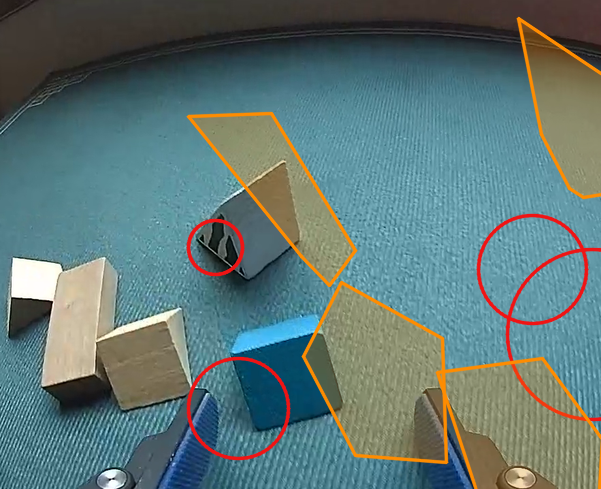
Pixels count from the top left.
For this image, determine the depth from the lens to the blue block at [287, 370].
It's 12.4 cm away.
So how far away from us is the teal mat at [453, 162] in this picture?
Depth: 20.4 cm.
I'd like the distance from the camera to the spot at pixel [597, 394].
About 11.0 cm from the camera.
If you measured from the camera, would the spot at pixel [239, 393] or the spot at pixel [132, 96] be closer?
The spot at pixel [239, 393] is closer to the camera.
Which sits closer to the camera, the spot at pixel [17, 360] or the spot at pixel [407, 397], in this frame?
The closer one is the spot at pixel [407, 397].
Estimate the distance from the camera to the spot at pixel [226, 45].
Roughly 38.3 cm.
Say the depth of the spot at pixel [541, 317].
Estimated at 13.5 cm.
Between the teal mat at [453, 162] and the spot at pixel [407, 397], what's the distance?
Roughly 13.0 cm in a straight line.
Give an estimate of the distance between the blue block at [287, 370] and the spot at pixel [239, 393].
About 2.4 cm, straight-line.
